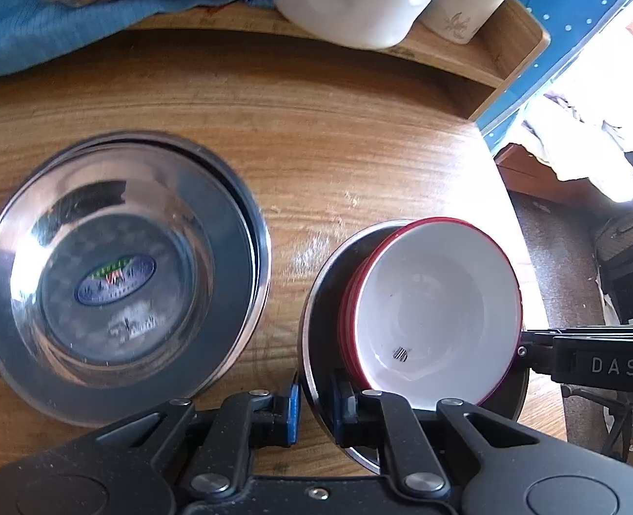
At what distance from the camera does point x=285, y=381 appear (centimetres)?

19.8 cm.

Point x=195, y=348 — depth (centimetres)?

16.7 cm.

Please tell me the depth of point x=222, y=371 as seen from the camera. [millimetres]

163 mm.

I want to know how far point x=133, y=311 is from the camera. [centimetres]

17.8 cm.

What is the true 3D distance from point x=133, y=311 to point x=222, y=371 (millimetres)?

62 mm.

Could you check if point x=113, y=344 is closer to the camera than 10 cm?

No.

